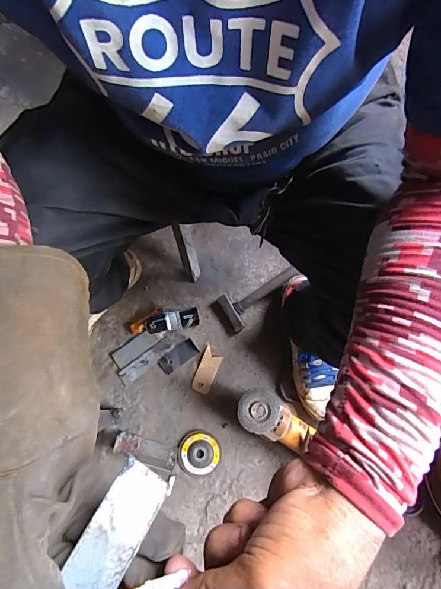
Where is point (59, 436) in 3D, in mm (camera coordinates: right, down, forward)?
(-104, 91, 232)

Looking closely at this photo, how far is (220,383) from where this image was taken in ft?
2.49

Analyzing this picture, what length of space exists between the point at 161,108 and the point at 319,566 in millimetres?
281

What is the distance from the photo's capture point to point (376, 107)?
40.0 cm

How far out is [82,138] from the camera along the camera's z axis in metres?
0.37

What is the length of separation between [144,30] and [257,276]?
2.061 ft

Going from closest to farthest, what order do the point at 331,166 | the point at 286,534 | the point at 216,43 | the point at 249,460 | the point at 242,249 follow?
the point at 286,534 < the point at 216,43 < the point at 331,166 < the point at 249,460 < the point at 242,249

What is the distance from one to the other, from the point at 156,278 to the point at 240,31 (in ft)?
2.06

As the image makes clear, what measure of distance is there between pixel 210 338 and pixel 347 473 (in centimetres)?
58.7

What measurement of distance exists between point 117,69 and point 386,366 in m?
0.24

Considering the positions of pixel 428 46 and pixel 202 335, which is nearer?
pixel 428 46

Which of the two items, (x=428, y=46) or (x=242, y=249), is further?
(x=242, y=249)

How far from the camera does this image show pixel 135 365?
0.76 meters

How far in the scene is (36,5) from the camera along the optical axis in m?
0.19

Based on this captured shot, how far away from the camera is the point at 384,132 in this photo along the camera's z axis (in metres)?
0.36

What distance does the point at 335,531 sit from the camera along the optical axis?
18.1cm

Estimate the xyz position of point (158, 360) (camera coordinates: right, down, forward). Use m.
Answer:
(-0.131, 0.138, 0.763)

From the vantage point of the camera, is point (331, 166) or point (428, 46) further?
point (331, 166)

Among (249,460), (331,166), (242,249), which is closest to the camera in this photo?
(331,166)

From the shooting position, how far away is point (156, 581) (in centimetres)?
20.5

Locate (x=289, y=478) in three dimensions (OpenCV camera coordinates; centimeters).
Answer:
(4.2, 11.1, 21.9)

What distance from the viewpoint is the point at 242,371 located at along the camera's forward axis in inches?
30.00
